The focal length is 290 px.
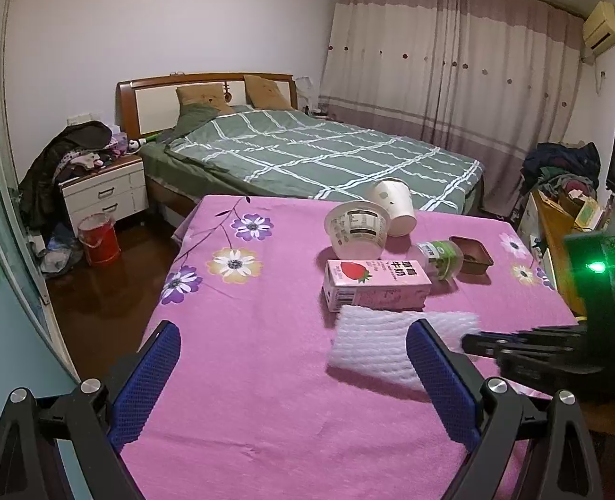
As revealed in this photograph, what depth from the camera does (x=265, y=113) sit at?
228.0 centimetres

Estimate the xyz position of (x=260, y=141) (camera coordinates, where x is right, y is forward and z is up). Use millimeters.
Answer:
(-294, 1751, 692)

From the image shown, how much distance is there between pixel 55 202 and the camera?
122.8 centimetres

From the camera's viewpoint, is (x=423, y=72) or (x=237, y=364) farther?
(x=423, y=72)

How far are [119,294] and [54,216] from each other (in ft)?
2.294

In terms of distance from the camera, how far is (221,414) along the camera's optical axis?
205mm

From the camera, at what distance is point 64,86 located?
120.7 centimetres

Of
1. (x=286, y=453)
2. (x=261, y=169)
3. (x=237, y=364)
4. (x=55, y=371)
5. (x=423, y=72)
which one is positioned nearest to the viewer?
(x=286, y=453)

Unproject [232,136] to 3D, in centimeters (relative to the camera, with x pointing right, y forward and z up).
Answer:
(-50.9, 185.4, 78.5)

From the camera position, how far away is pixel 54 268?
1.248 m

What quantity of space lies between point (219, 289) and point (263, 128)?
2.019 metres

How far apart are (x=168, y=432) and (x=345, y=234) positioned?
296mm

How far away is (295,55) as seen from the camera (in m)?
2.733

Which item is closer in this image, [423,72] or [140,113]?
[140,113]

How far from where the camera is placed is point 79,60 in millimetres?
1192

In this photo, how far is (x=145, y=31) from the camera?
146.7 centimetres

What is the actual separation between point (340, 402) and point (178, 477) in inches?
5.88

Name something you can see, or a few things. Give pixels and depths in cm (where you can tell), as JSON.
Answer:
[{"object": "nightstand", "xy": [104, 192], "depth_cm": 145.8}, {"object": "green checked cover", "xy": [321, 151], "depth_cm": 164.6}, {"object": "net", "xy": [373, 341]}, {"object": "red bucket", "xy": [99, 244], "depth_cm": 135.3}]
